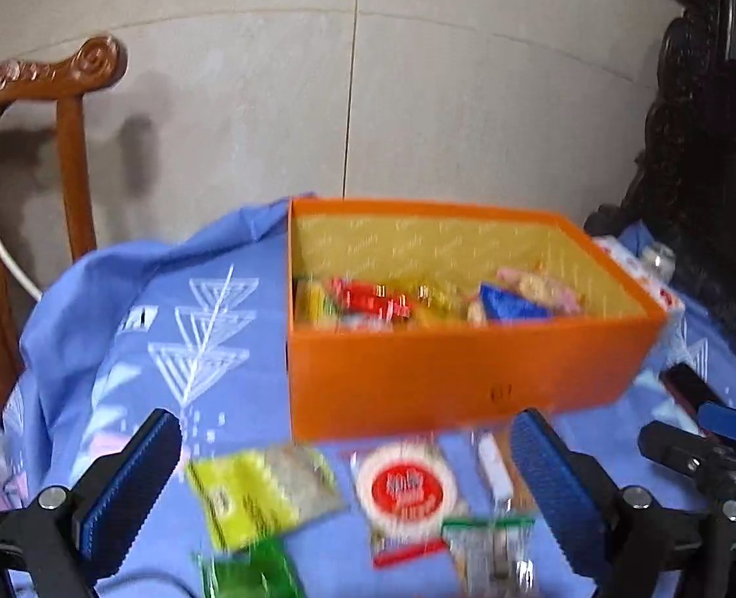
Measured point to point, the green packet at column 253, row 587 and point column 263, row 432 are 13.8cm apart.
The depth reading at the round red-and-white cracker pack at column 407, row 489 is 25.6cm.
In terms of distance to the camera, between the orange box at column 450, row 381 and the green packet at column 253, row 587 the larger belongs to the orange box.
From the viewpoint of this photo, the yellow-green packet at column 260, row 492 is 23.3cm away.
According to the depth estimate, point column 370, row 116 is 49.4cm from the camera.
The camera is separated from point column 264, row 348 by 38.5cm.
